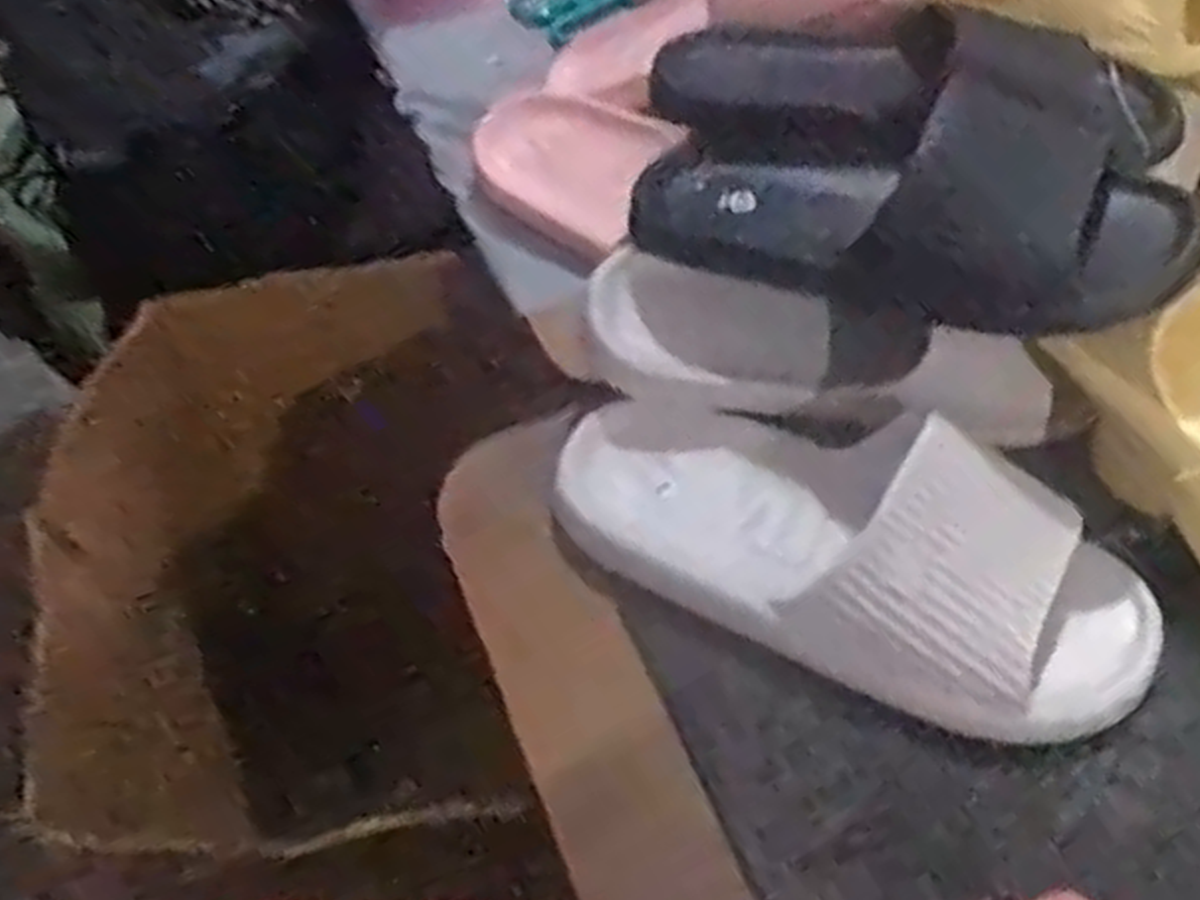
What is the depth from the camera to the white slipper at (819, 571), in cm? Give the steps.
Opposite edges: (579, 419), (1147, 693)
Actual size across the line of sight ≈ 28.4 cm
Apparent size = √((1147 − 579)² + (693 − 419)²) = 631 px
Focal length ≈ 1260 px
Distance from the camera = focal length × actual size ÷ apparent size = 1260 × 28.4 ÷ 631 = 56.7 cm
